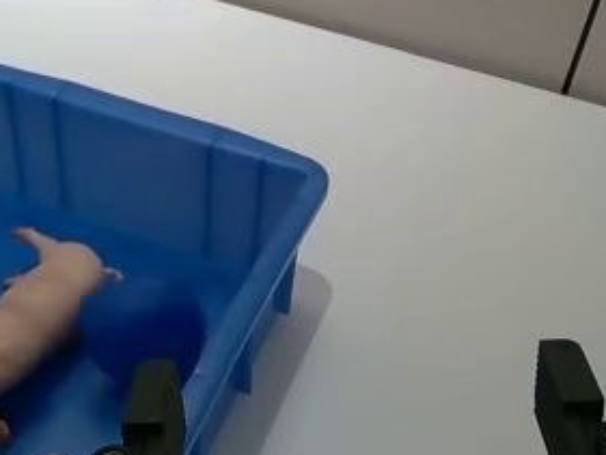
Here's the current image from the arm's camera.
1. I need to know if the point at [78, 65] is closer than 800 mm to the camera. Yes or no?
Yes
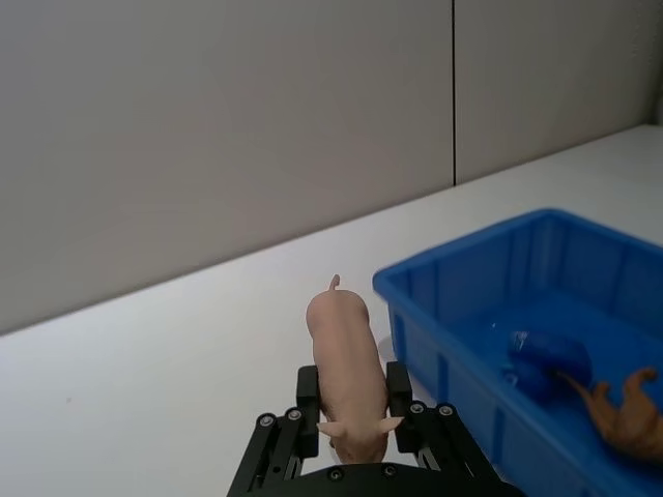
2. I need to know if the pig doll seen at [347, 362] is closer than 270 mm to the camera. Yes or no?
Yes
